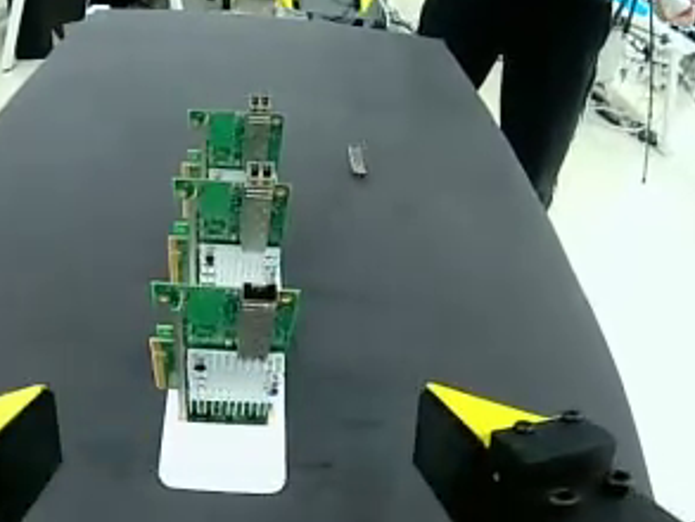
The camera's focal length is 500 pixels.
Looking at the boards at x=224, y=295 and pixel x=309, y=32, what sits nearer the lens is the boards at x=224, y=295.
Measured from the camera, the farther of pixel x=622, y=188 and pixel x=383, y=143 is pixel x=622, y=188.
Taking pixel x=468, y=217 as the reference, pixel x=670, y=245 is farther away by 147 centimetres.
